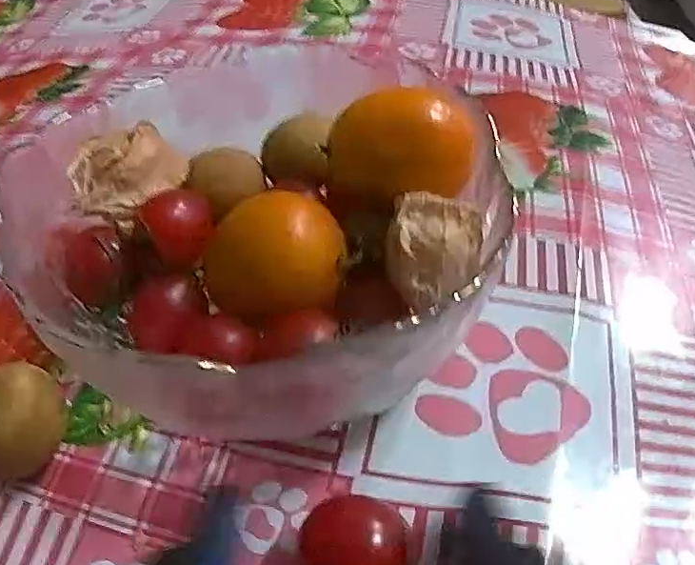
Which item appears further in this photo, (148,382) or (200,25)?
(200,25)

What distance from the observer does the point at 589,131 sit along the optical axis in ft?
0.79

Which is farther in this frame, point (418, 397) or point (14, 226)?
point (418, 397)

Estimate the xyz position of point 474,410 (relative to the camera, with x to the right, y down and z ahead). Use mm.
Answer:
(32, 32, 144)

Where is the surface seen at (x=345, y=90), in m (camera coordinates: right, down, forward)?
(-0.001, -0.059, 0.174)

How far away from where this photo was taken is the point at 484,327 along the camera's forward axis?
163 millimetres

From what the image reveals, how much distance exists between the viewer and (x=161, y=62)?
283mm

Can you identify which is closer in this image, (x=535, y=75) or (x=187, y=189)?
(x=187, y=189)

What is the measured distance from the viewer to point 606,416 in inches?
5.62

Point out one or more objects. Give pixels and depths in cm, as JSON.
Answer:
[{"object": "cherry tomato", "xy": [357, 548], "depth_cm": 10.1}]

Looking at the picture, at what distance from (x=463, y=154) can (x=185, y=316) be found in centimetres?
7.8

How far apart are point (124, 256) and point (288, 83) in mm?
78

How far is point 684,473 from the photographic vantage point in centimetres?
13.1

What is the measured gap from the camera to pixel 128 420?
0.461ft

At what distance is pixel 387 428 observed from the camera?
5.53 inches

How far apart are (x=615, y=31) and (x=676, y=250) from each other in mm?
213

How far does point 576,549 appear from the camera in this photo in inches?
4.64

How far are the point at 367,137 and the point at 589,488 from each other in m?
0.10
